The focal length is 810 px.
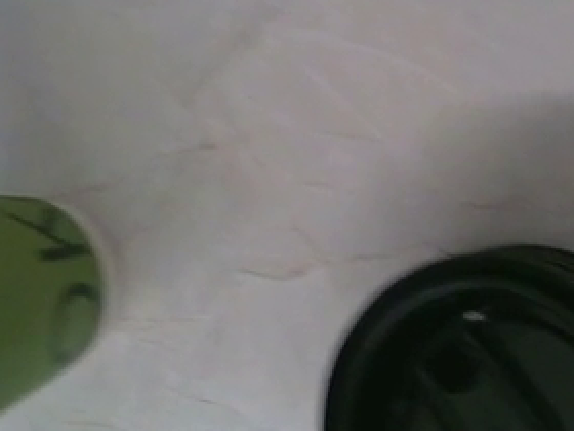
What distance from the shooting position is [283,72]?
27.2 centimetres

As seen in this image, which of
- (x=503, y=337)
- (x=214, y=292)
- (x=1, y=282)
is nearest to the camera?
(x=503, y=337)

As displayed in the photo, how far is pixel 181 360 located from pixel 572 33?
0.176 metres

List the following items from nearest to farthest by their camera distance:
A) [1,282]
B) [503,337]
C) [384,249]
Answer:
[503,337]
[1,282]
[384,249]

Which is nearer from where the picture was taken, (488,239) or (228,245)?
(488,239)

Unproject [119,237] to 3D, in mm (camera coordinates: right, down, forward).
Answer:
(-60, 8, 302)

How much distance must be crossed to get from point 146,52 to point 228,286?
87mm

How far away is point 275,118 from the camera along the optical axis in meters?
0.275

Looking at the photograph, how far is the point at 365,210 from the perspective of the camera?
268 mm

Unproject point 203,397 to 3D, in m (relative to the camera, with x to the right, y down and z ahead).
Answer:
(-0.029, 0.065, 0.297)

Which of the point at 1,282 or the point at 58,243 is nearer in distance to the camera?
the point at 1,282

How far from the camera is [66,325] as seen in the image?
268mm

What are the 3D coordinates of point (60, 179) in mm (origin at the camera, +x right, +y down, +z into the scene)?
(-83, -13, 308)

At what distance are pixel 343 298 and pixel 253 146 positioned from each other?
0.198 ft

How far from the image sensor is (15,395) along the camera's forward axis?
25.0cm

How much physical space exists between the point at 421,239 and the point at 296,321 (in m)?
0.053

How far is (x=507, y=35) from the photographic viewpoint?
0.803 feet

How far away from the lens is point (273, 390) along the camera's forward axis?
0.942 ft

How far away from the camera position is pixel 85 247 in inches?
11.37

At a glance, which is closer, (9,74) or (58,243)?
(58,243)

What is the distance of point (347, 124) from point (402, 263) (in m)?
0.050

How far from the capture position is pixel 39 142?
0.309 metres

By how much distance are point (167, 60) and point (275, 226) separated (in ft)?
0.229
